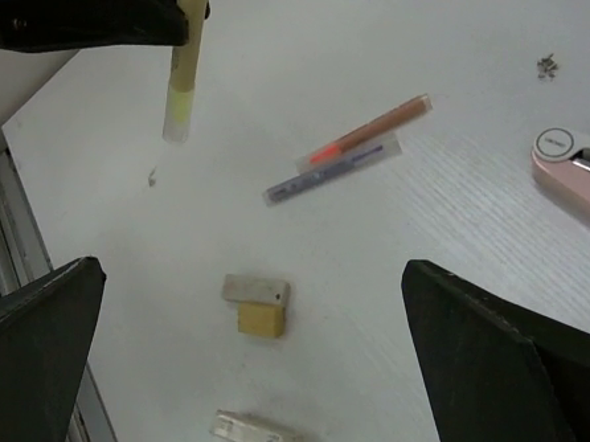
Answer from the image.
Which side should I shove the pink eraser-like block at (581, 188) from, right or left, so it slides out of the frame across the more distant side edge?
right
From the camera's perspective, if the gripper moves sideways to knock the pink eraser-like block at (581, 188) aside, is the gripper side closest to the pink eraser-like block at (581, 188) its right or left?
right
